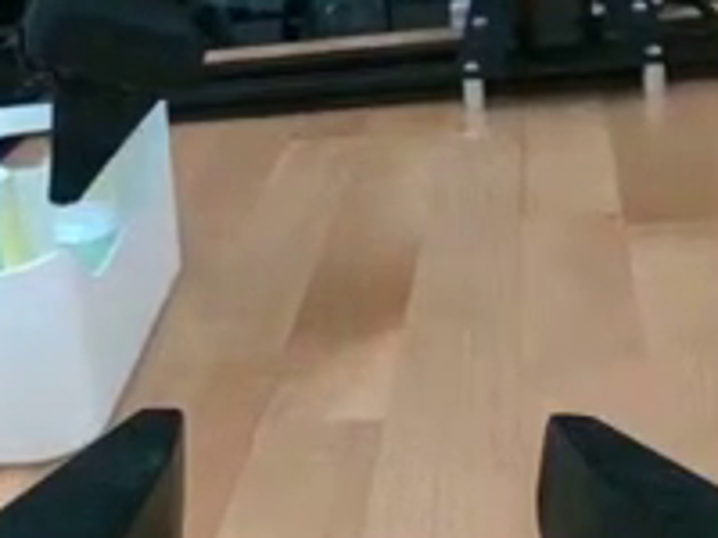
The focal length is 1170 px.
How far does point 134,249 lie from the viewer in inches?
18.86

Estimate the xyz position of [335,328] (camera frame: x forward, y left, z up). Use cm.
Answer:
(50.0, 1.1, -2.5)

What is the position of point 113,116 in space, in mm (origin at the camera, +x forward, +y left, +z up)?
(425, 92, 56)

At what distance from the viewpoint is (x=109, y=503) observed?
8.2 centimetres

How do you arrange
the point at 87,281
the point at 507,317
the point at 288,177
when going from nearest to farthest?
the point at 87,281
the point at 507,317
the point at 288,177

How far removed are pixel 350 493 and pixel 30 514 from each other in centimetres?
32.1

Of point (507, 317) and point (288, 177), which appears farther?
point (288, 177)

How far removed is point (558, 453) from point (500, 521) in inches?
11.02

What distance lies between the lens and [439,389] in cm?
44.9

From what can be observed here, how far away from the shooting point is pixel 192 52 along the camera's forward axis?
1.346ft

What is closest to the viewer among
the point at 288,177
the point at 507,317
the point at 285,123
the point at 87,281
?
the point at 87,281

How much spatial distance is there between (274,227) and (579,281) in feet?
0.552

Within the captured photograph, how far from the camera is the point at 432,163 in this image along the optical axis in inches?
26.20

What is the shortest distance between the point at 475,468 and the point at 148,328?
17.5 centimetres

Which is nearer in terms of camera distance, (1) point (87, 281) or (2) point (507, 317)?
(1) point (87, 281)

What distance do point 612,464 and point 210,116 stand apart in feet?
2.334

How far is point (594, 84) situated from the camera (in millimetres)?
747

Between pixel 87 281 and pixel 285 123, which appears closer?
pixel 87 281

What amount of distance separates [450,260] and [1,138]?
230mm

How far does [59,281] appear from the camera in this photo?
0.399 meters

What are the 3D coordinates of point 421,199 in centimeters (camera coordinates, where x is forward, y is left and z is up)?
(61.8, -3.1, 3.7)

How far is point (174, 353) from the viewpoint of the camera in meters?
0.495

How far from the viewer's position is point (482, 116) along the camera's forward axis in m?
0.725
